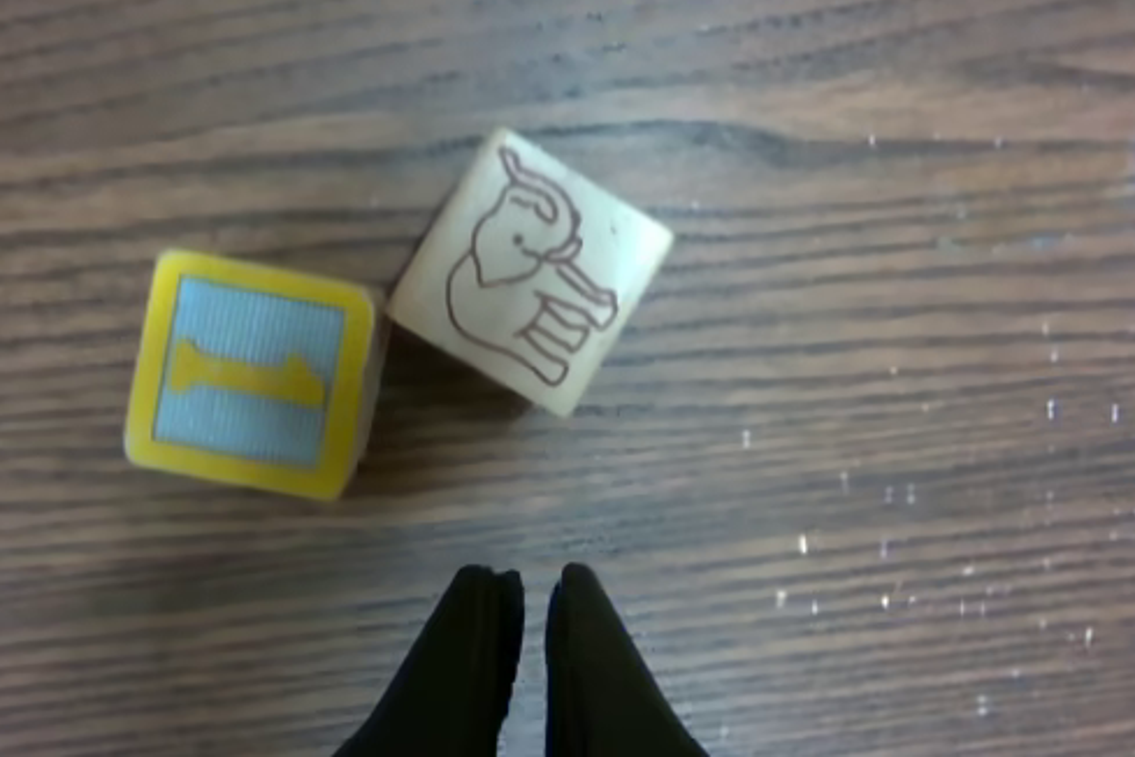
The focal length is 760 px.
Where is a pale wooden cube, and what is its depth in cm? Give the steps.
Location: (539, 256)
Endpoints: (474, 365), (585, 180)
Apparent size = √((585 − 474)² + (365 − 180)²) = 216 px
Physical size ≈ 2.9 cm
Distance = focal length × physical size ÷ apparent size = 760 × 2.9 ÷ 216 = 10.2 cm
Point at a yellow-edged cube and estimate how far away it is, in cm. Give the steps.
Location: (265, 337)
Endpoints: (237, 484), (277, 270)
Apparent size = √((277 − 237)² + (484 − 270)²) = 218 px
Physical size ≈ 3.0 cm
Distance = focal length × physical size ÷ apparent size = 760 × 3.0 ÷ 218 = 10.5 cm
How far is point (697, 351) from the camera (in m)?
0.136
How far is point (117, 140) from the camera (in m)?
0.127
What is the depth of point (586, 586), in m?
0.083
